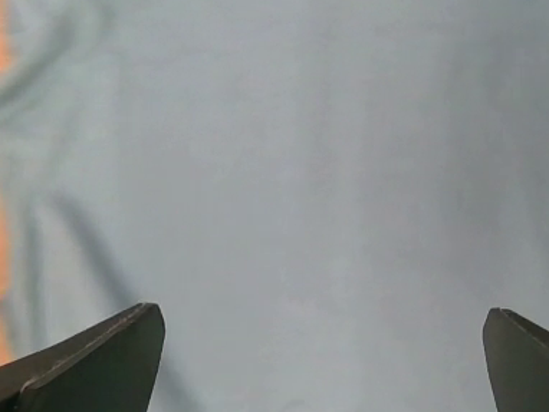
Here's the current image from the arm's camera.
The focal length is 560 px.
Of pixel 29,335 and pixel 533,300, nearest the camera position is pixel 533,300.
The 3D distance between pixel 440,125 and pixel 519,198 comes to 59 mm.
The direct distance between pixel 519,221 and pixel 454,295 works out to 54 mm.
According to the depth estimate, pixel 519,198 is 281 mm from the camera.
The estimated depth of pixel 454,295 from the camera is 303 mm.
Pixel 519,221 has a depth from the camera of 282 mm.
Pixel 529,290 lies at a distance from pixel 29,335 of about 463 mm.
